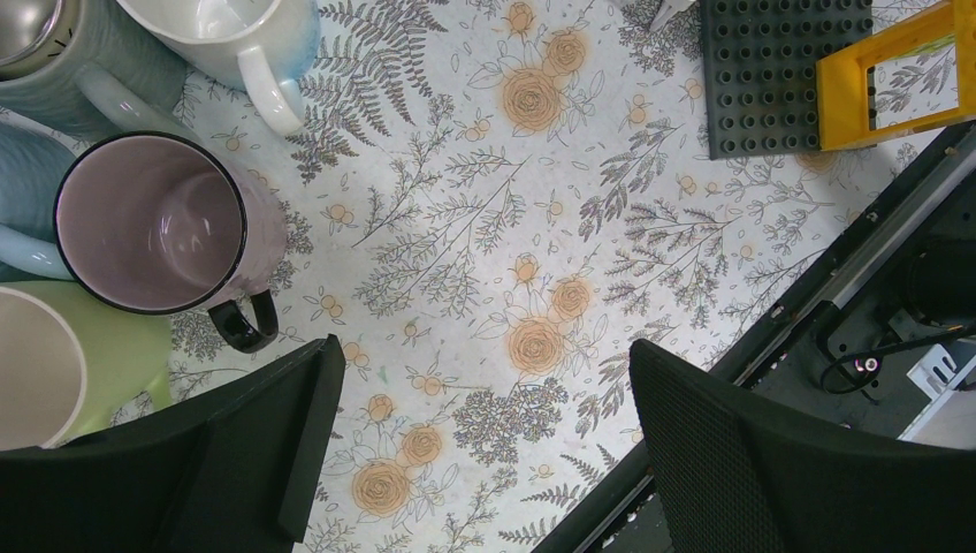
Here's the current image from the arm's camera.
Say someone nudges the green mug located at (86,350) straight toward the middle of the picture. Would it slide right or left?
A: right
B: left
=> A
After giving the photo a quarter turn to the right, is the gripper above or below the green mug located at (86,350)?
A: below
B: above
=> A
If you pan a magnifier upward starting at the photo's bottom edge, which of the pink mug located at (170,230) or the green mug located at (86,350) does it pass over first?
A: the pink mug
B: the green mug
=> B
